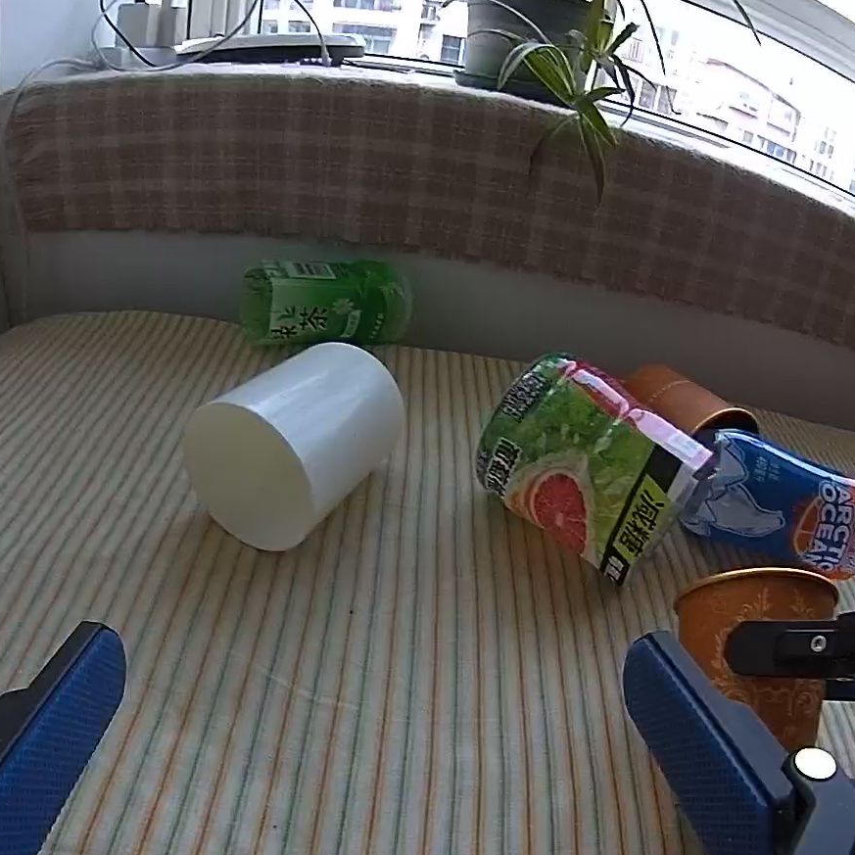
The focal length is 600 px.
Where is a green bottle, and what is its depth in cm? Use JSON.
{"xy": [323, 313], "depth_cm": 40.3}
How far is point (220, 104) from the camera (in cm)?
37.8
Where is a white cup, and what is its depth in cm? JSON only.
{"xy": [294, 446], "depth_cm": 23.4}
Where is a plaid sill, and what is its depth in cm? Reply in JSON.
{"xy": [465, 186], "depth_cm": 41.3}
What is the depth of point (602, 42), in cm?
33.3
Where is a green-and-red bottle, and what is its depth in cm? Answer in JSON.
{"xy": [593, 470], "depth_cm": 24.8}
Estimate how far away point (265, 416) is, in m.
0.234
